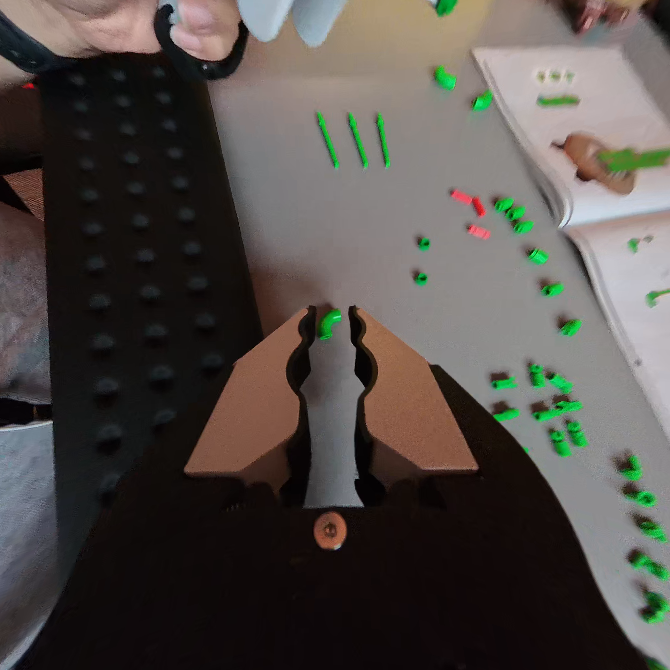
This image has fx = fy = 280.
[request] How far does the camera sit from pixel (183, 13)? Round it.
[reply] roughly 0.13 metres
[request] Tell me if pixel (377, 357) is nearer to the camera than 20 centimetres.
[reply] yes
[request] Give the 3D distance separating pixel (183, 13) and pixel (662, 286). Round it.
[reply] roughly 0.35 metres
